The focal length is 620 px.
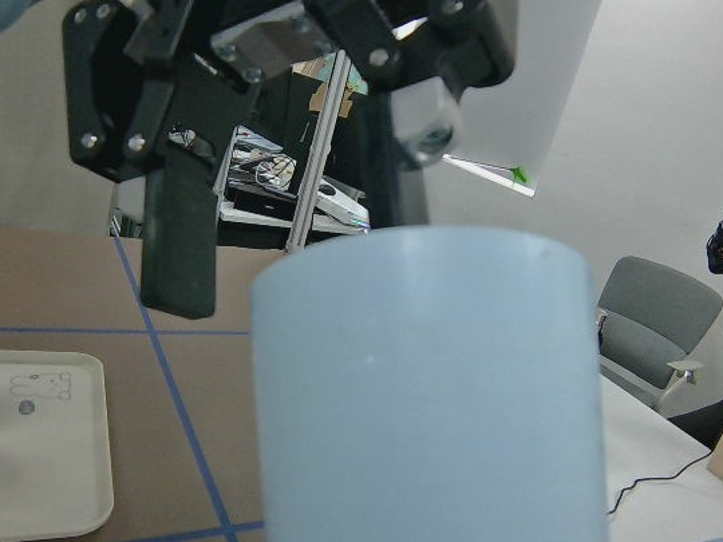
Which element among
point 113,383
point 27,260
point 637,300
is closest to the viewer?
point 113,383

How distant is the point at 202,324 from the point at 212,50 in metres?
0.812

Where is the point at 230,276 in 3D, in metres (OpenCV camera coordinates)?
(-0.253, 0.010, 1.210)

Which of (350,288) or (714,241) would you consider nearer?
(350,288)

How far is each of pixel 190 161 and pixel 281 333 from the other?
11.6 cm

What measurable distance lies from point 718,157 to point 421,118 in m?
2.742

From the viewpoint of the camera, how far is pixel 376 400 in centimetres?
12.2

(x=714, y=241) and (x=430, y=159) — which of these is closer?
(x=430, y=159)

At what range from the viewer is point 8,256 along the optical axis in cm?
104.0

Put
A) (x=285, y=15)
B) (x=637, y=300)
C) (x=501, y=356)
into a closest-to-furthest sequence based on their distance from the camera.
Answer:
1. (x=501, y=356)
2. (x=285, y=15)
3. (x=637, y=300)

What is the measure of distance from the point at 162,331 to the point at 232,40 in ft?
2.580

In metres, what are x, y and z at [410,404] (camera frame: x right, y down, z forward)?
(0.009, 0.026, 0.120)

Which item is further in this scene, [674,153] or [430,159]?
[674,153]

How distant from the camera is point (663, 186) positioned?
2.671 m

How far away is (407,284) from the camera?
0.125 m

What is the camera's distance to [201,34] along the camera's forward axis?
216 millimetres

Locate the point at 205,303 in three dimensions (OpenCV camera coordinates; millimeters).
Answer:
(-60, 12, 240)

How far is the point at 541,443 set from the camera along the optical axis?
0.405 feet

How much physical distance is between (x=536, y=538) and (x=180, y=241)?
0.159 m

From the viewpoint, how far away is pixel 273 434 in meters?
0.137

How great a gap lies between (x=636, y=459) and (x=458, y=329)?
1206mm

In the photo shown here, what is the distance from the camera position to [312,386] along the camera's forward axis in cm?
12.9

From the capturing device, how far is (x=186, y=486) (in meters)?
0.643
